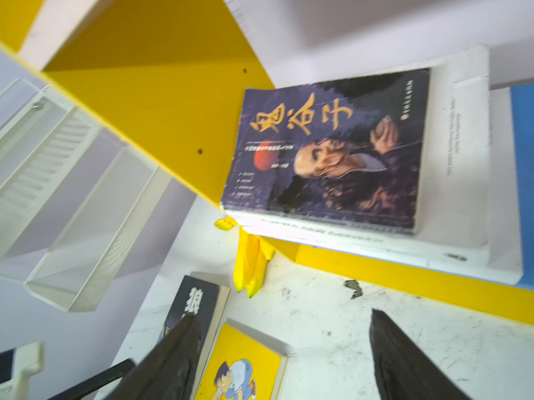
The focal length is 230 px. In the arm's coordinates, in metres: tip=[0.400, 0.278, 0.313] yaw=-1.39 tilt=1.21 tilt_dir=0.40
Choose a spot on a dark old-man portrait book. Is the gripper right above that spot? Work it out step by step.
Dark old-man portrait book: pixel (327, 151)
Spot straight below the gripper: (400, 376)
Gap right in the image ~ 0.014 m (measured parallel to the ground, though from here the point appears left of the landing spot)
Gap up in the image ~ 0.155 m
Image right, in the arm's axes = (cos(yaw), sin(yaw)) = (cos(-1.39), sin(-1.39)) = (0.180, -0.984)
Image up, in the arm's axes = (-sin(yaw), cos(yaw)) = (0.984, 0.180)
Move = gap right * image right + gap up * image up = 0.014 * (0.180, -0.984) + 0.155 * (0.984, 0.180) = (0.155, 0.014) m
Goal = tip + move = (0.400, 0.278) + (0.155, 0.014) = (0.555, 0.292) m
Length of the move = sqrt(0.155**2 + 0.014**2) = 0.156 m
Lined up (within 0.02 m)? 0.156 >= 0.02, so no
